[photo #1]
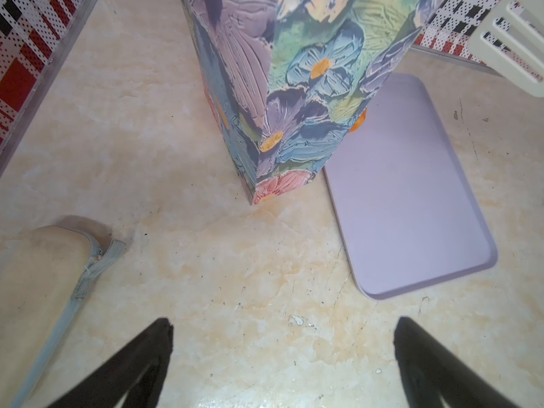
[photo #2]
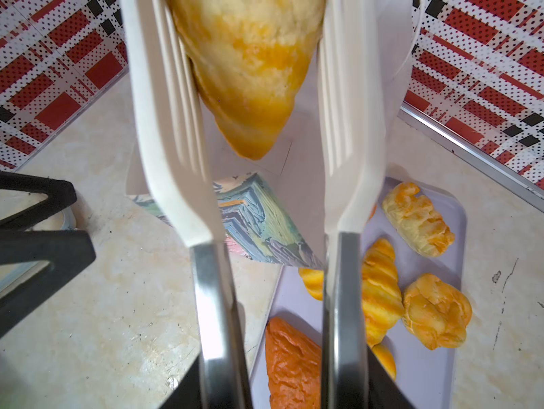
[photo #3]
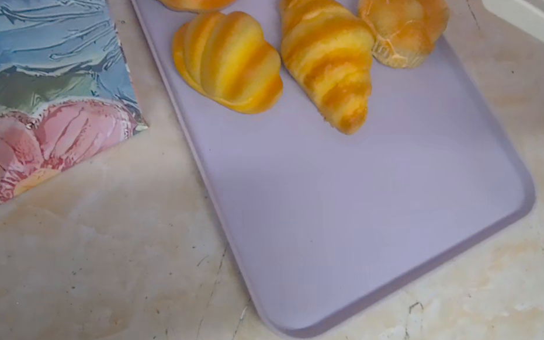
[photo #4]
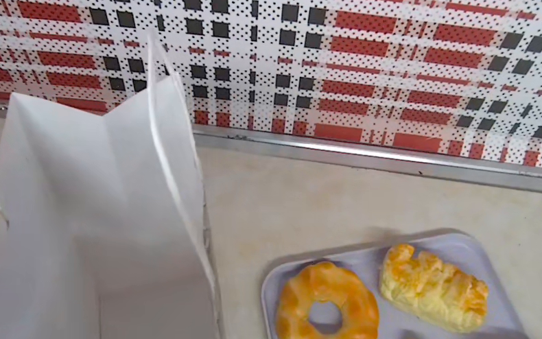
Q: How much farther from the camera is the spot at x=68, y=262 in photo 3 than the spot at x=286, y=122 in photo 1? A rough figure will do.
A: 69 millimetres.
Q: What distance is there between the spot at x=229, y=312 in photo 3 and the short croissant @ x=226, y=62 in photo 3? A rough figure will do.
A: ~166 millimetres.
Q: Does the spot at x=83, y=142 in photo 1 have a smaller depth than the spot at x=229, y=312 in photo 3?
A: No.
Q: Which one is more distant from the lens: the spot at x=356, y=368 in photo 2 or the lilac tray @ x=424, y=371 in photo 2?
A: The lilac tray @ x=424, y=371 in photo 2.
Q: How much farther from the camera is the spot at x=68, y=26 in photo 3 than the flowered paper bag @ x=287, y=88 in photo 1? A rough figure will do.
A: 48 millimetres.
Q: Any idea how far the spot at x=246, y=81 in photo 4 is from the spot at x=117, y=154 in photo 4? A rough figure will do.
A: ~318 millimetres.
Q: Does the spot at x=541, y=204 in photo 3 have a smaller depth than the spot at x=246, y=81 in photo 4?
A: Yes.
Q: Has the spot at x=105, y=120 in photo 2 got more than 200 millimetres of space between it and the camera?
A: Yes.
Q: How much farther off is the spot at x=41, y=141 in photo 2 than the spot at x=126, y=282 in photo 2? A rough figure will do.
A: ~108 millimetres.
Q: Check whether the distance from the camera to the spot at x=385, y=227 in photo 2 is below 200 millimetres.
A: No.
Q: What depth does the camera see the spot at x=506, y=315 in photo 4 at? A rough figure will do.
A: ~495 millimetres.
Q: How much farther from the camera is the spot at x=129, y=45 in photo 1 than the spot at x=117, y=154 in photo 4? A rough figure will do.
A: 101 millimetres.
